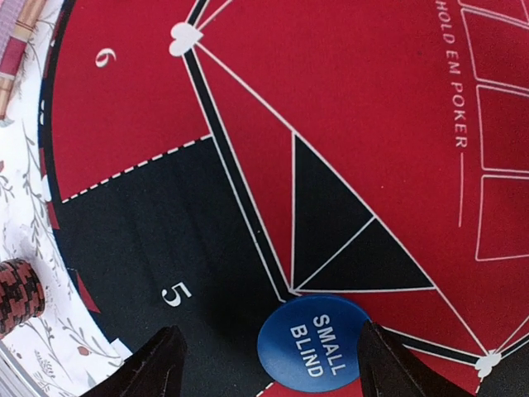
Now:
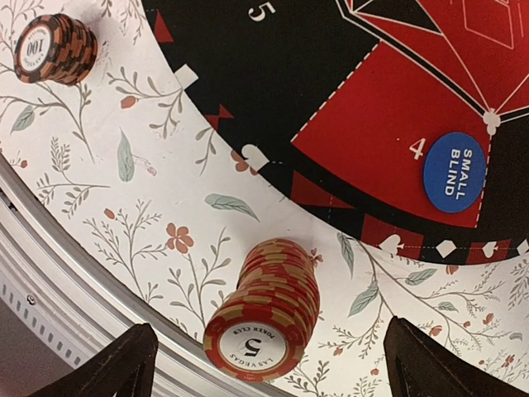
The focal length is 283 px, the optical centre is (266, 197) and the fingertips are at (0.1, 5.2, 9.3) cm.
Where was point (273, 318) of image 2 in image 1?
out of view
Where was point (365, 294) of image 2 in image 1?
out of view
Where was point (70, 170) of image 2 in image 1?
[57, 379]
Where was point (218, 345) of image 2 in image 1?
out of view
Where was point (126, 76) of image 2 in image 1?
[74, 328]
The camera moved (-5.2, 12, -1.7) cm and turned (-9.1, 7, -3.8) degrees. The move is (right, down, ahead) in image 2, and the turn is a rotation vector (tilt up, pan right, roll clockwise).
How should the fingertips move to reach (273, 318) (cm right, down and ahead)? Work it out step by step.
In image 1: out of view, so can't triangulate
Depth by eye ≈ 9.5 cm
Right of the camera ≈ 0.3 cm
Down from the camera ≈ 4.4 cm
Offset = (right, down, depth) - fingertips = (0.3, 4.4, 9.5) - (0.1, 5.2, 9.3) = (0.2, -0.8, 0.2) cm
Between the fingers? maybe
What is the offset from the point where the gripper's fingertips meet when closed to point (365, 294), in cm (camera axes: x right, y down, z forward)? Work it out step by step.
In image 1: out of view, so can't triangulate
Depth by eye ≈ 16.6 cm
Right of the camera ≈ 6.4 cm
Down from the camera ≈ 6.2 cm
Offset = (right, down, depth) - fingertips = (6.4, 6.2, 16.6) - (0.1, 5.2, 9.3) = (6.3, 1.0, 7.3) cm
Between the fingers? no
